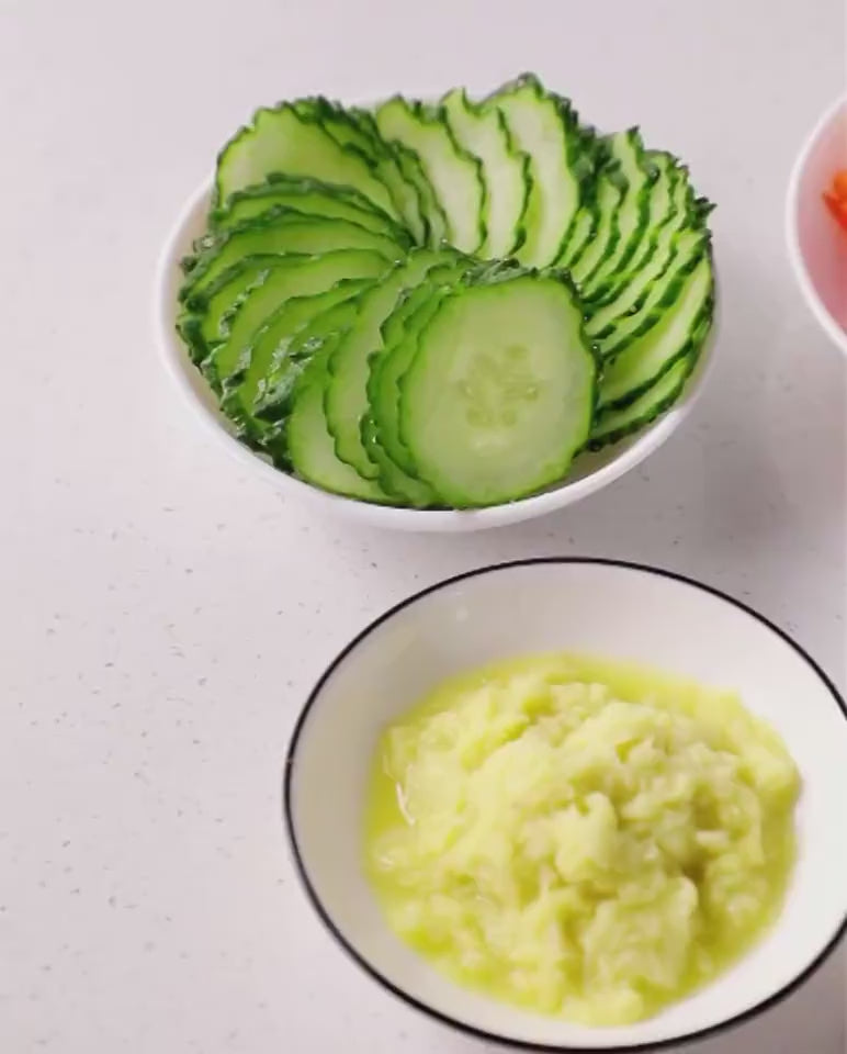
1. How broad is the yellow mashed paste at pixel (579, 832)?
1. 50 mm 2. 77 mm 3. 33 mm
2.
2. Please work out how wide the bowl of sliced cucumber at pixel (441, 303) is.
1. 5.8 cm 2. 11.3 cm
2.
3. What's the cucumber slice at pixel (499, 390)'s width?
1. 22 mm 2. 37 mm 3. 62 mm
2.
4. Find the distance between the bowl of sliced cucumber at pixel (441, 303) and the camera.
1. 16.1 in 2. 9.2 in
1.
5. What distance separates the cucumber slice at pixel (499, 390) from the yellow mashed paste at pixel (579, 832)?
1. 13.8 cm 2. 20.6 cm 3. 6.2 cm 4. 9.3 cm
4.
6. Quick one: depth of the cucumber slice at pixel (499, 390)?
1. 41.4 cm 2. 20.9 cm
1.
